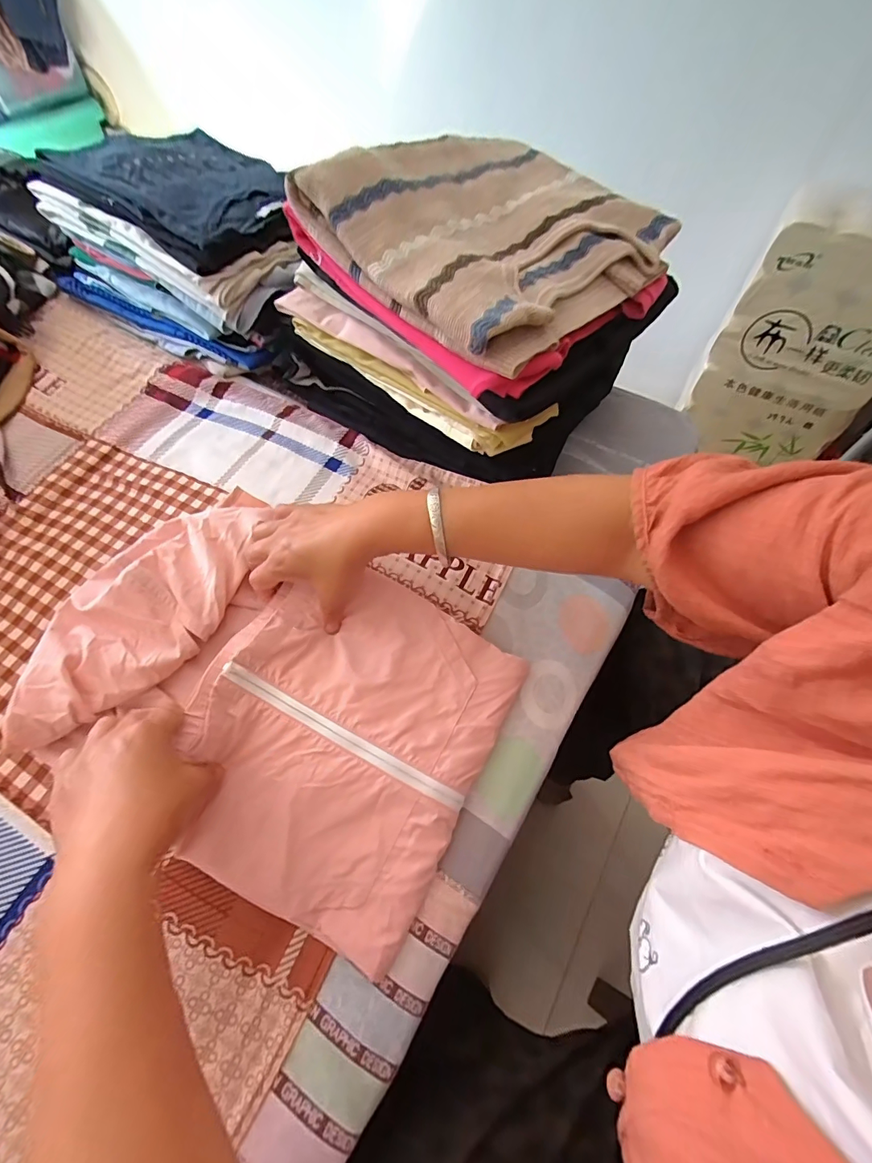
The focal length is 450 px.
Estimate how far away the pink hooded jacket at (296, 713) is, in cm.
39.3
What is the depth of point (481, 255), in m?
0.40
